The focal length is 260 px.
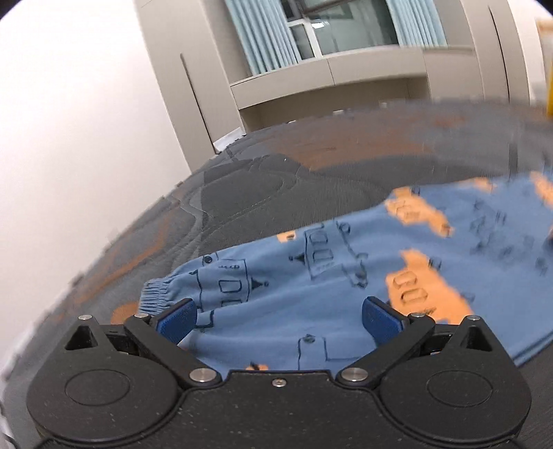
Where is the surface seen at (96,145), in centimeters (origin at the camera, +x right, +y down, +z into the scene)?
(-101.1, -51.4, 108.4)

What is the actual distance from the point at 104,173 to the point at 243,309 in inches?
56.07

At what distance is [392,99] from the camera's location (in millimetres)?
1721

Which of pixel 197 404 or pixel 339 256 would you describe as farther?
pixel 339 256

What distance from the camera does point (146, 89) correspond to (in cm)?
142.5

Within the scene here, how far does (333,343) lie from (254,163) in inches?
20.42

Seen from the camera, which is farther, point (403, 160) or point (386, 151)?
point (386, 151)

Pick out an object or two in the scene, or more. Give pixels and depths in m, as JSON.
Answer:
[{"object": "pale wall", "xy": [69, 138], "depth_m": 0.907}, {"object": "beige ledge", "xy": [328, 79], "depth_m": 1.412}, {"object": "gathered elastic hem", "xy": [155, 293], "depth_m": 0.191}]

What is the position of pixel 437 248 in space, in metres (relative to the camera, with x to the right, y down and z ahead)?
(0.122, 0.007, 0.176)

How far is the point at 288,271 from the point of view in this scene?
0.641ft

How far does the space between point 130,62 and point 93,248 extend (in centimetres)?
128.4

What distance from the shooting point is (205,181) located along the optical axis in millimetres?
579

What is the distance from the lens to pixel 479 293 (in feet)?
0.414

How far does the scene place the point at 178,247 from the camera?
0.321m

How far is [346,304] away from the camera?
0.515ft

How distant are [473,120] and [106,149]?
1.668 m

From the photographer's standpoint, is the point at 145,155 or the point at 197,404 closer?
the point at 197,404

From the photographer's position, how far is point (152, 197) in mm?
1511
